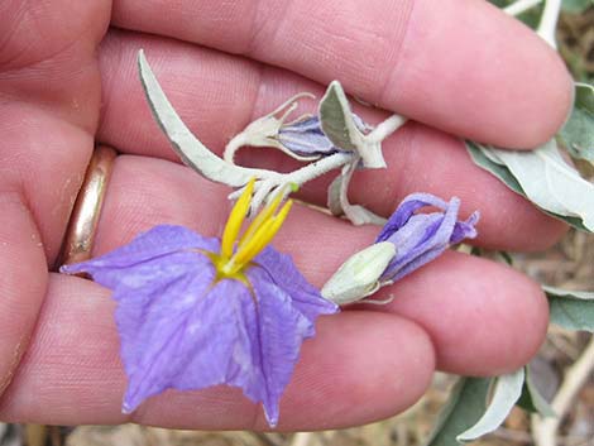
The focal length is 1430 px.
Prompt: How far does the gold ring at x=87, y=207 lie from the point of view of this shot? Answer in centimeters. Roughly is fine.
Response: The gold ring at x=87, y=207 sits about 24 cm away.

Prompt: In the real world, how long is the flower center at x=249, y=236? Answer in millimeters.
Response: close to 15 mm

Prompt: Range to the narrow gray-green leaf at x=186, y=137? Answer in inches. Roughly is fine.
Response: It's roughly 8 in from the lens.

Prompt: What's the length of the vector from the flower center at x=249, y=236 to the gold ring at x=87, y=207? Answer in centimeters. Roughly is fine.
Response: Somewhere around 4 cm.

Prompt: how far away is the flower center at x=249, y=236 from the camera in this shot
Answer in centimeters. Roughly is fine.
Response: Looks like 20 cm.

